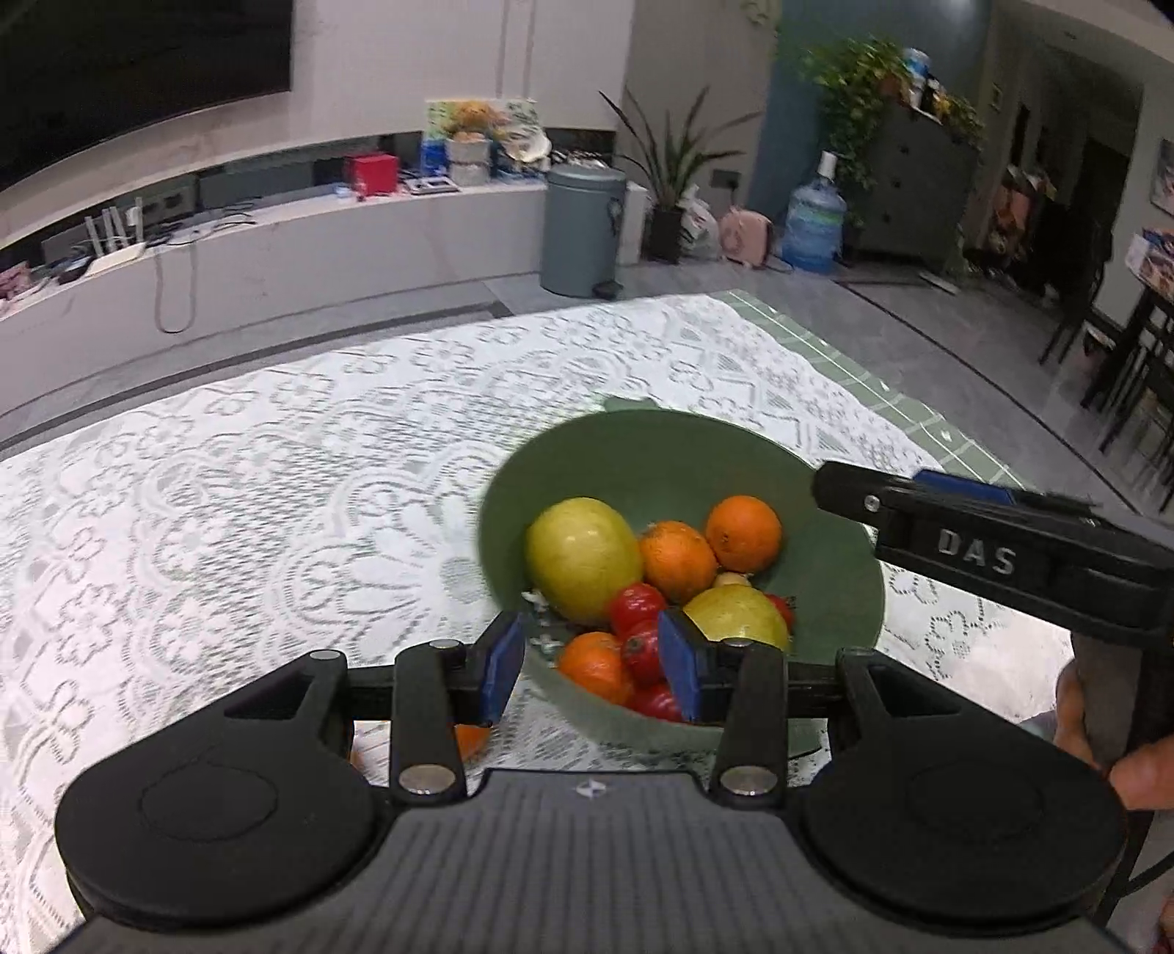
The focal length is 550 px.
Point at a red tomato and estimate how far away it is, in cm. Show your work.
Location: (637, 604)
Edges: (611, 622), (659, 592)
Size in pixels = √((659 - 611)² + (622 - 592)²) = 57 px
Actual size ≈ 2.6 cm
Distance = focal length · actual size / size in pixels = 550 · 2.6 / 57 = 25.1 cm
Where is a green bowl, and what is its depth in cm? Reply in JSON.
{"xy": [658, 465], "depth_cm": 32.5}
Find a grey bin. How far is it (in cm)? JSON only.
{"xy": [585, 200], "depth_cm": 144.1}
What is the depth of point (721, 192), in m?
2.170
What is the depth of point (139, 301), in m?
1.100
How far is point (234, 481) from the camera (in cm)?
34.6
